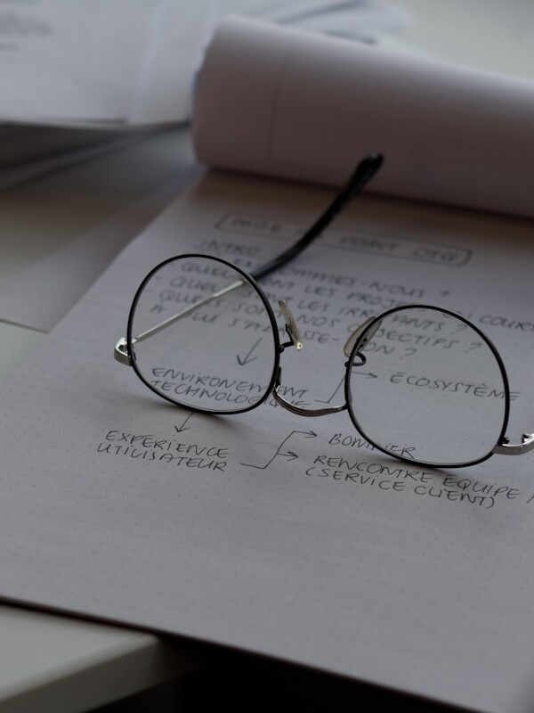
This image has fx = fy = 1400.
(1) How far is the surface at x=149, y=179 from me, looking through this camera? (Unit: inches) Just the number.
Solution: 21.2
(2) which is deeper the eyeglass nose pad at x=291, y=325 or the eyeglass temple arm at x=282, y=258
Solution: eyeglass temple arm
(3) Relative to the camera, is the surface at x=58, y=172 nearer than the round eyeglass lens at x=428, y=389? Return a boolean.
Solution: false
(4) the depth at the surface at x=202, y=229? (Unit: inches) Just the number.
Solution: 19.4
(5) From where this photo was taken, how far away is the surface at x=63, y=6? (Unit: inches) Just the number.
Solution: 22.2
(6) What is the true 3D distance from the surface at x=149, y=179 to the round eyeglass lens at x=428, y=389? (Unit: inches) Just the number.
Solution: 6.9
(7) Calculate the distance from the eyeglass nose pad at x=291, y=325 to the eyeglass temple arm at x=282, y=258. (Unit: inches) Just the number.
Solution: 2.6
